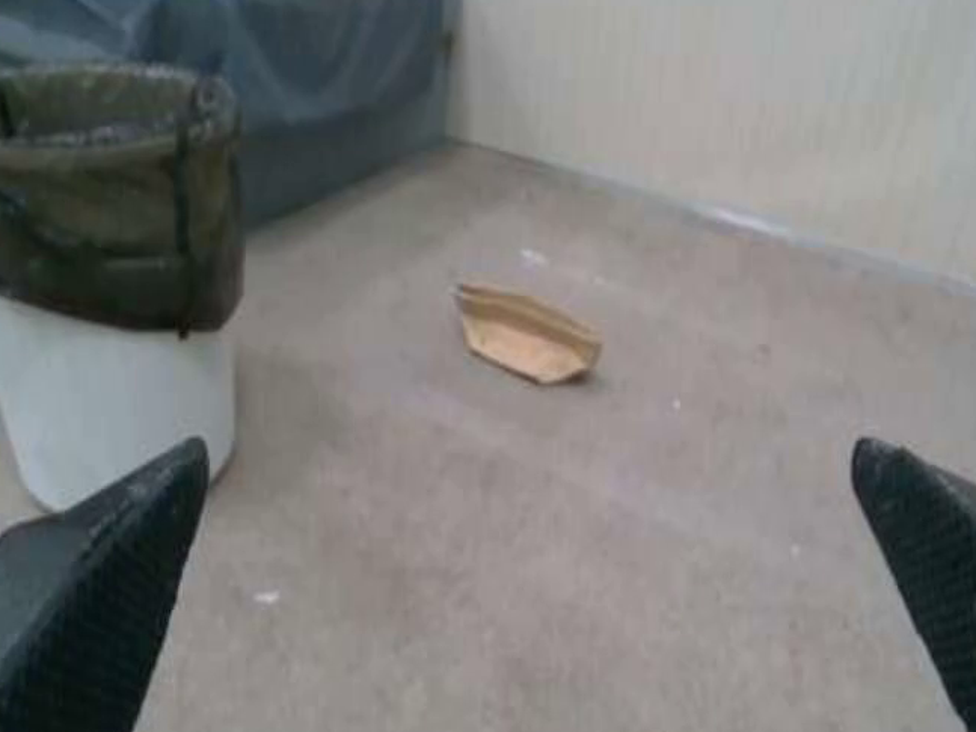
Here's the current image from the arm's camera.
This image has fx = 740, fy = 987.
Q1. If you measured straight from the trash bin to the tan paper tray with a ruler, what would you get? Measure in cm. Round it.
A1. Estimated: 53 centimeters.

Q2. Where along the depth axis is the trash bin, counting from the camera? Measure in cm. Round it.
A2. It's roughly 53 centimeters from the lens.

